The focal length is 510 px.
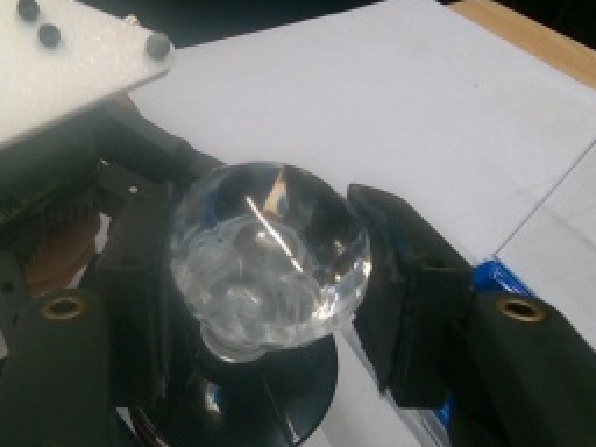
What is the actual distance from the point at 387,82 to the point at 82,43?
35.9cm

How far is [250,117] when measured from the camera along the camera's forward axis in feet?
1.26

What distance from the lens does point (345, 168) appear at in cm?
35.3

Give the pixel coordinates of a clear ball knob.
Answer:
[268, 250]

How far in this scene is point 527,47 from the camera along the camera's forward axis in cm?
52.9

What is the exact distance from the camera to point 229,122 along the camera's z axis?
1.242 ft

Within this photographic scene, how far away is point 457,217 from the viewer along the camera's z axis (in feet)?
1.08

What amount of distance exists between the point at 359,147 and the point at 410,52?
156mm

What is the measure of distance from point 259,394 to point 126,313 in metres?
0.04

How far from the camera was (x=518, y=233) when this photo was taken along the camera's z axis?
1.067 feet

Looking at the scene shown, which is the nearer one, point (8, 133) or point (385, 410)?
point (8, 133)

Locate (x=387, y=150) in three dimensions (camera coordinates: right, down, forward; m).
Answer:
(0.062, -0.052, 0.370)

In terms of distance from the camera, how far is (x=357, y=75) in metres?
0.44

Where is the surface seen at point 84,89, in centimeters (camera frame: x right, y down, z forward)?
(-4.6, -2.9, 10.4)

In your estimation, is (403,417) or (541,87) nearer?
(403,417)

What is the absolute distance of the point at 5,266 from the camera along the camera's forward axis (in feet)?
0.44

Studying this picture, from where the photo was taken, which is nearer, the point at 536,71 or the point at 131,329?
the point at 131,329

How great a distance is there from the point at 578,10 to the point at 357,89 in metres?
1.22
